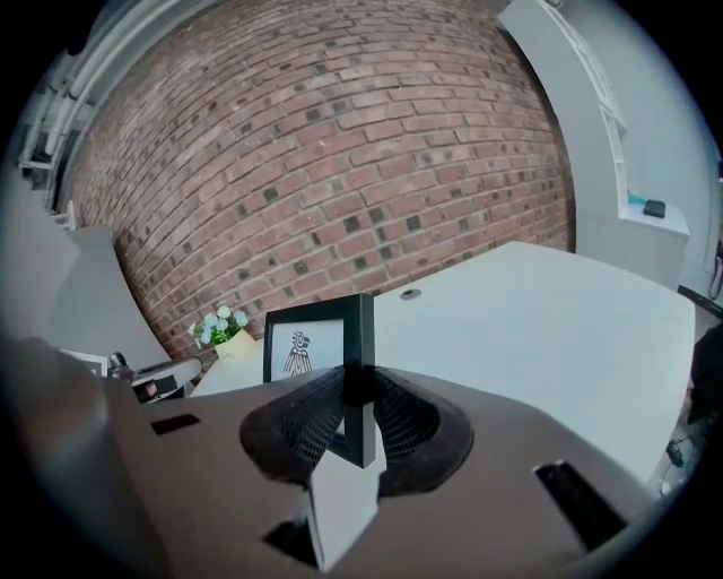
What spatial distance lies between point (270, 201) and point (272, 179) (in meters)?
0.065

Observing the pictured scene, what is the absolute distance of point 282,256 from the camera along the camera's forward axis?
1.573 feet

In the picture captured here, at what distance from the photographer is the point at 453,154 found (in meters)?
0.421

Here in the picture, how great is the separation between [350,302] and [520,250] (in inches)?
24.37

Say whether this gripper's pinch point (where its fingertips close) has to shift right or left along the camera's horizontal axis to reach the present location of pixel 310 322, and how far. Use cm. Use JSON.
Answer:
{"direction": "left", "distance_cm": 3.6}

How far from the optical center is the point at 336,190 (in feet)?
1.426

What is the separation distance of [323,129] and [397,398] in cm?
58.9

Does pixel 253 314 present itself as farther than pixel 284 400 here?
Yes

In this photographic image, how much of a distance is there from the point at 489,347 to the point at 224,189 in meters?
0.739

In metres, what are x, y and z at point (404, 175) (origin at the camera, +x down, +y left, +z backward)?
(-0.324, -0.123, -0.438)

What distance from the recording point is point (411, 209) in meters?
0.473

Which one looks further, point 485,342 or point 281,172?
point 281,172

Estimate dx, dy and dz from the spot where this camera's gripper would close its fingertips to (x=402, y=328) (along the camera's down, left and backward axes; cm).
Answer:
(3.3, -9.1, -24.1)

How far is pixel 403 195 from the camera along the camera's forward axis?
457 mm

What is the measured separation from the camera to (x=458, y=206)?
48.0 centimetres

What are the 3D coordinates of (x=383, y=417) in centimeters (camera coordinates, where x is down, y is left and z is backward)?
(8.4, -1.4, -9.4)

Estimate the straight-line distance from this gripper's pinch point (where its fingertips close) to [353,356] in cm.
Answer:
0.7

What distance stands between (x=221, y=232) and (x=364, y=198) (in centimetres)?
44.7

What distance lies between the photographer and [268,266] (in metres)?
0.484

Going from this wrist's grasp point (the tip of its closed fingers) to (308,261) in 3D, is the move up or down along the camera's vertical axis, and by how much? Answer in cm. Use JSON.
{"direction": "up", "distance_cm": 13.0}

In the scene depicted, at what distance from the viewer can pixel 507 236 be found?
532 mm

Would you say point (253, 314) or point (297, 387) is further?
point (253, 314)

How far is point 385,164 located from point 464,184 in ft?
0.882

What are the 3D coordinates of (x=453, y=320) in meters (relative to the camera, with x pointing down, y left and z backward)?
(0.065, -0.178, -0.308)

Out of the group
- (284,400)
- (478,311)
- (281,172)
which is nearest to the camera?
(284,400)

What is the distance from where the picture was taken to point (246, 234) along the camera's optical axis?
44.3 cm

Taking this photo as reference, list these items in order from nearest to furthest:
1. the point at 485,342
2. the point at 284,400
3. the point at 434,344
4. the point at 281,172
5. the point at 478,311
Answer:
the point at 284,400 < the point at 485,342 < the point at 434,344 < the point at 478,311 < the point at 281,172
